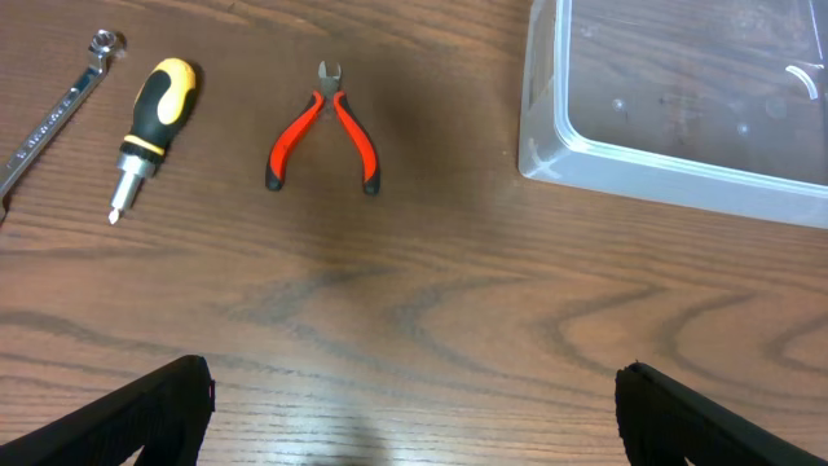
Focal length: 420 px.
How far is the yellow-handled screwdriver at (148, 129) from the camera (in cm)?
28.8
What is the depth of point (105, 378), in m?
0.27
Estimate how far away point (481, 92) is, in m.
0.34
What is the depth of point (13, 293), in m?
0.27
